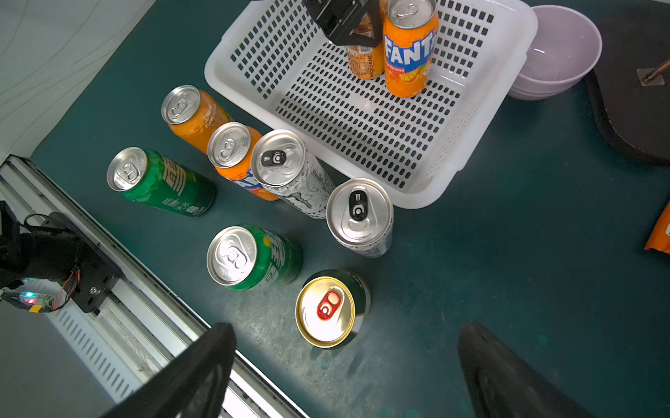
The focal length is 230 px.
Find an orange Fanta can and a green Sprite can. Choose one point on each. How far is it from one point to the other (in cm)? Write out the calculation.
Orange Fanta can: pixel (412, 22), depth ≈ 26.7 cm
Green Sprite can: pixel (150, 179), depth ≈ 28.7 cm
Gap in the image plane ≈ 35.6 cm
Depth gap = 28.7 - 26.7 = 2.0 cm
Distance = sqrt(gap in the image plane^2 + depth gap^2) = sqrt(35.6^2 + 2.0^2) = 35.7 cm
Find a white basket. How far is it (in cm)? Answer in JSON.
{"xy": [403, 142], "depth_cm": 35.8}
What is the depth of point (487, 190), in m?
0.325
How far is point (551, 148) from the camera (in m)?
0.326
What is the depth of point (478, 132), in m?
0.237
